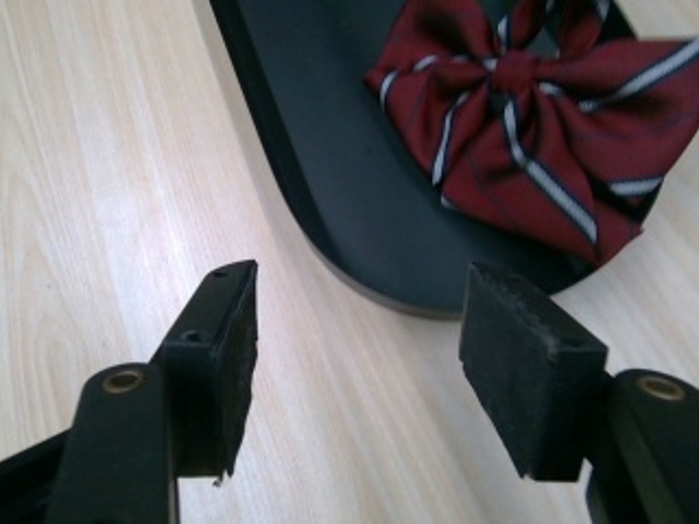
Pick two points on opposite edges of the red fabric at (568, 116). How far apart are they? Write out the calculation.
Actual size: about 12.4 cm
Opposite edges: (388, 45), (676, 159)
Apparent size = sqrt((676 - 388)^2 + (159 - 45)^2) = 310 px
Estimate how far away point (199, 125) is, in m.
0.242
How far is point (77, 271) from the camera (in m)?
0.231
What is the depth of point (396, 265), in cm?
20.7
